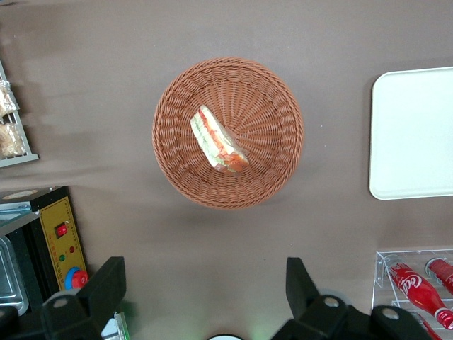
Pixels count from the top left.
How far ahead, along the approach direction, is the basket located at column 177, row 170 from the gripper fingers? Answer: Still 41.1 cm.
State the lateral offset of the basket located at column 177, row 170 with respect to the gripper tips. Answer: Maybe 9.1 cm to the left.
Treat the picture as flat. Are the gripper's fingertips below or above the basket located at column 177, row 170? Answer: The gripper's fingertips appear below the basket located at column 177, row 170 in the picture.
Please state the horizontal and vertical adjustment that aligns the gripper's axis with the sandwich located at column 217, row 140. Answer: Shift 0.5 cm to the left and 5.6 cm up.
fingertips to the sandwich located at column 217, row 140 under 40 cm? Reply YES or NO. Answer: YES
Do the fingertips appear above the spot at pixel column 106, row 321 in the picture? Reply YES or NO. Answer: YES.
